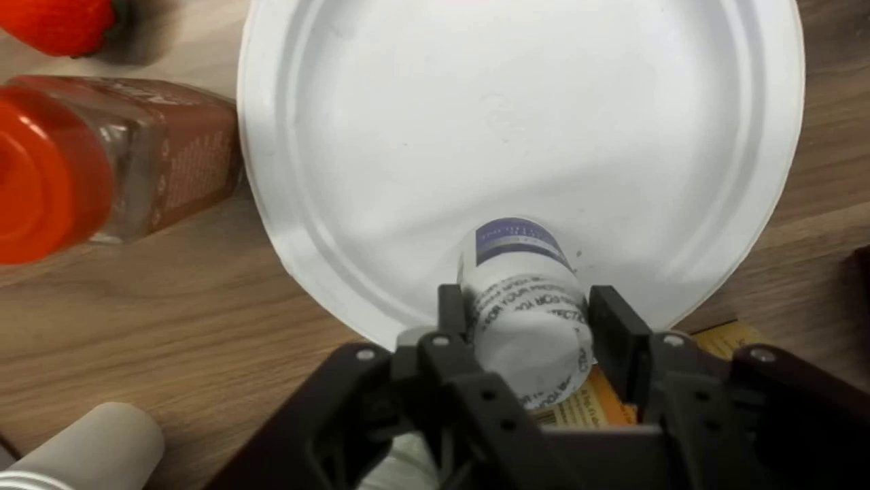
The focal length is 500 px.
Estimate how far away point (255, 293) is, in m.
0.246
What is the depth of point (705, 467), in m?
0.076
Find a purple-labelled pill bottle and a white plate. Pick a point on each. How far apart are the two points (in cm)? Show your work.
Purple-labelled pill bottle: at (526, 309), depth ≈ 14.8 cm
White plate: at (530, 122), depth ≈ 21.2 cm
Gap across the image ≈ 7.3 cm
Depth gap = 21.2 - 14.8 = 6.4 cm
Straight-line distance = sqrt(gap across the image^2 + depth gap^2) = sqrt(7.3^2 + 6.4^2) = 9.7 cm
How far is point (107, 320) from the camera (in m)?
0.255
